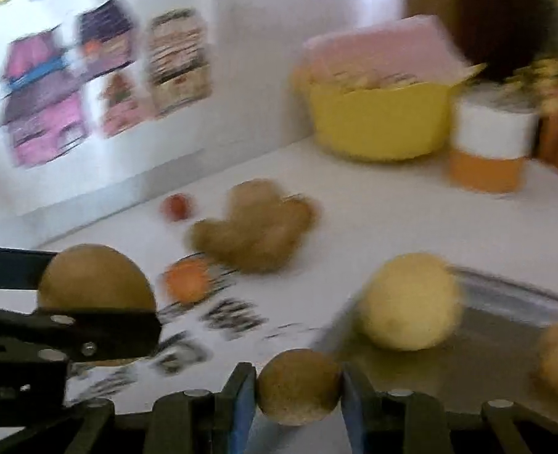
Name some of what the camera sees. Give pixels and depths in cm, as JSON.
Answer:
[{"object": "metal tray", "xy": [496, 363], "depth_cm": 24.1}, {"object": "mango", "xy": [95, 277], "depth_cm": 18.5}, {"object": "orange-and-white cup", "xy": [494, 146], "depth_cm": 40.8}, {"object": "yellow lemon", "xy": [410, 301], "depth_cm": 23.7}, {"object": "yellow bowl", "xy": [380, 115], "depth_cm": 44.9}, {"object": "small brown kiwi", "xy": [299, 387], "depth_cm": 12.5}]

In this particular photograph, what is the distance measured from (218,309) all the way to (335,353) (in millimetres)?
90

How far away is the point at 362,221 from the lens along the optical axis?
0.399 metres

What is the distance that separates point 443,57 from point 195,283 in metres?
0.370

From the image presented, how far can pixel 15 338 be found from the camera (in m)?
0.115

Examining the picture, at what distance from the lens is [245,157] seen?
536mm

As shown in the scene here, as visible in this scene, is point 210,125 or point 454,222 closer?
point 454,222

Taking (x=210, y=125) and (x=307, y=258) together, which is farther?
(x=210, y=125)

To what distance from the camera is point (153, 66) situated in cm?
40.4

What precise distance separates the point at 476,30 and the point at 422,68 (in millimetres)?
201

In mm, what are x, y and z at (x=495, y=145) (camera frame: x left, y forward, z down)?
(-208, 408, -82)

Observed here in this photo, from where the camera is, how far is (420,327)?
0.233m

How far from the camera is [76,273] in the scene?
0.184 metres

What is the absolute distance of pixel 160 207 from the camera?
43.9 cm

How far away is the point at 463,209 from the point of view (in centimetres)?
41.3

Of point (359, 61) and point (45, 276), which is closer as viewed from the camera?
point (45, 276)

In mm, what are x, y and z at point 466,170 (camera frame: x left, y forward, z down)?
(-189, 438, -60)

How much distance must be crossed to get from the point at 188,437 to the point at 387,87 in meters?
0.428
